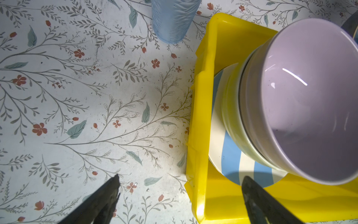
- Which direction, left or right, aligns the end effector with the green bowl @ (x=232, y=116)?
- To center on the green bowl @ (x=232, y=116), the arm must translate right.
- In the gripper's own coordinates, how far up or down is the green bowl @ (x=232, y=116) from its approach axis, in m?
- The TCP, moving up or down in the tool frame to center on the green bowl @ (x=232, y=116), needs to go 0.018 m up.
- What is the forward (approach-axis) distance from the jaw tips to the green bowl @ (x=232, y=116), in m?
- Along the tool axis, the green bowl @ (x=232, y=116) sits beyond the tool tip by 0.067 m.
